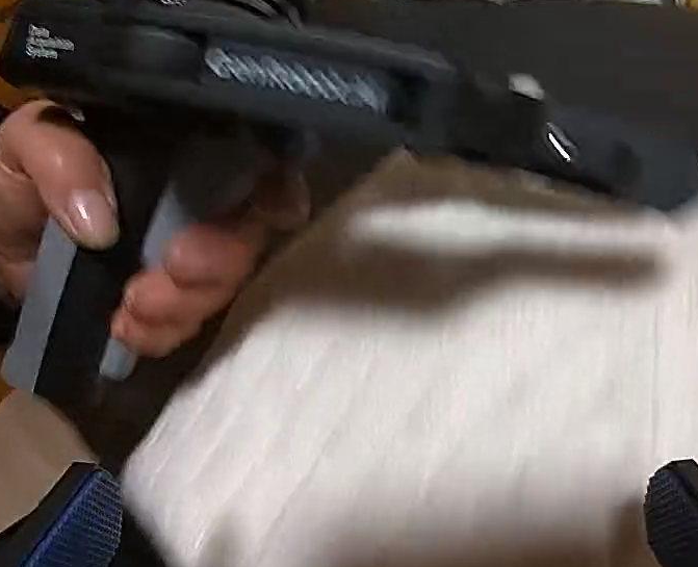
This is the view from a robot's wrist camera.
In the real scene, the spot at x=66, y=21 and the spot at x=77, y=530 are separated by 4.5 inches, point to point.
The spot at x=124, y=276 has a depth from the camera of 6.9 inches.
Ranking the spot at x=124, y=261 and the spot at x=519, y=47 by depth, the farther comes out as the spot at x=519, y=47.
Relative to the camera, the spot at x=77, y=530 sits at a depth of 3.5 inches.
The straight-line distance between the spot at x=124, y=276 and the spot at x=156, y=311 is 0.5 inches.
